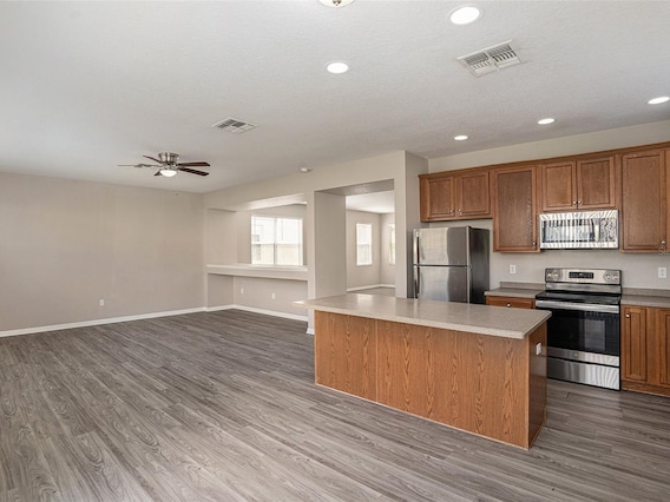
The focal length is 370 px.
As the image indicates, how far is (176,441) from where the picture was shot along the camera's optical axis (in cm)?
271

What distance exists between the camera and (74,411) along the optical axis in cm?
319

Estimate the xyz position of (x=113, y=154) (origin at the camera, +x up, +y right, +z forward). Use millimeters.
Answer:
(1297, -2986, 4920)

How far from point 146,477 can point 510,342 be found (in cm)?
256

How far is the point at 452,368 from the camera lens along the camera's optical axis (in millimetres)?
2948

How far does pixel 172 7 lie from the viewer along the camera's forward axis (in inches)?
76.8

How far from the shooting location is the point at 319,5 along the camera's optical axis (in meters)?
1.97

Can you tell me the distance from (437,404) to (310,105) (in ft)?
9.10

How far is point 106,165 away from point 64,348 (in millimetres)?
2751

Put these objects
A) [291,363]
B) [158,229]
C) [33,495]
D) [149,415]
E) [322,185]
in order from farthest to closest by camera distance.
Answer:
1. [158,229]
2. [322,185]
3. [291,363]
4. [149,415]
5. [33,495]

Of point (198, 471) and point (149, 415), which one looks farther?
point (149, 415)

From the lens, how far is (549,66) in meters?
2.75

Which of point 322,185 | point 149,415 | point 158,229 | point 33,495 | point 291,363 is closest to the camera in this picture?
point 33,495

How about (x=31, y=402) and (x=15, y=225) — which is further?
(x=15, y=225)

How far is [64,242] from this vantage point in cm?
650

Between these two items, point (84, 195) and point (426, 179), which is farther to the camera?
point (84, 195)

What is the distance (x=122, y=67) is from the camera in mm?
2584

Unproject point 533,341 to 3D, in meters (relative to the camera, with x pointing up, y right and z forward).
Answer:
(-0.65, 1.43, 2.73)

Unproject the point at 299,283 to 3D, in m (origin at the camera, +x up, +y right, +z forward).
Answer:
(-0.64, -0.72, 7.39)

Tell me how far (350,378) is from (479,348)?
1.31 m

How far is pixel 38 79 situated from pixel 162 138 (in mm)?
1512

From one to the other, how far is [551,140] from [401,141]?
1784 mm

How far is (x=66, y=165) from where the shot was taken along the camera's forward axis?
5.50 meters
